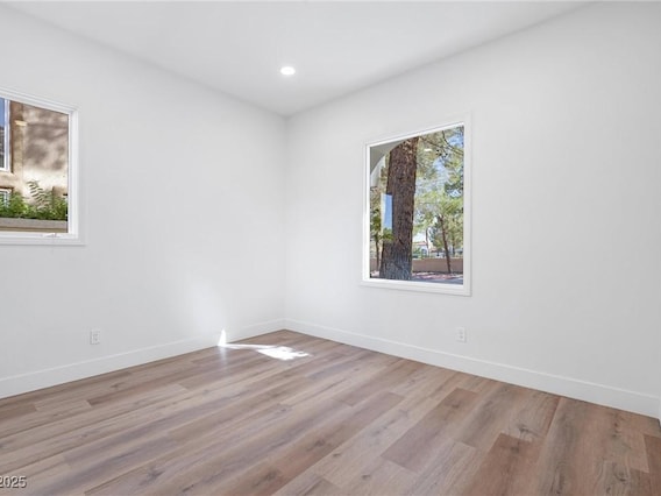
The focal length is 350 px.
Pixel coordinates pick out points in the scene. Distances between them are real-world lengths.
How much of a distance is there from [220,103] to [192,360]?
2.79m

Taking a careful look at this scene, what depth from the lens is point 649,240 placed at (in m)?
2.28

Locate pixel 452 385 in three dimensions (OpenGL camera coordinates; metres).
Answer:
(0.98, -1.11, -2.79)

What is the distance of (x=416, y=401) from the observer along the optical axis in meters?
2.53

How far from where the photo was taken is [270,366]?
3.26 m

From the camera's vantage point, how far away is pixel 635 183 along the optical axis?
232cm

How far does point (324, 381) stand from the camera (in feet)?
9.52

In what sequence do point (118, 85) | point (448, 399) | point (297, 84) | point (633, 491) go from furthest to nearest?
1. point (297, 84)
2. point (118, 85)
3. point (448, 399)
4. point (633, 491)

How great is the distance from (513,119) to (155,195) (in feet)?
10.8

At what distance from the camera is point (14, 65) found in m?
2.61

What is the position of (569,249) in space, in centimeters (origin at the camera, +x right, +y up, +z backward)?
(177, -1, -257)

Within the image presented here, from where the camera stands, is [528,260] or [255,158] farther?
[255,158]

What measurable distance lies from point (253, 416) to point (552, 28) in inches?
141

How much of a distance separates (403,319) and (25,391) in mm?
3180

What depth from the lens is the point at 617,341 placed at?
2387mm

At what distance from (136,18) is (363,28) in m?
1.77

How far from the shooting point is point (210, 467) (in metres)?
1.77

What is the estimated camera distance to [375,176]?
391 cm

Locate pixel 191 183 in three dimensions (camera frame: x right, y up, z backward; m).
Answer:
(-1.47, 0.68, -3.68)

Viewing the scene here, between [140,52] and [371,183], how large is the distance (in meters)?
2.55

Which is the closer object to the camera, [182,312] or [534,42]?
[534,42]

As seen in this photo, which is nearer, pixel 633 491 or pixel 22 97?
pixel 633 491

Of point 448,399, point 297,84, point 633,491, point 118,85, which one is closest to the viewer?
point 633,491
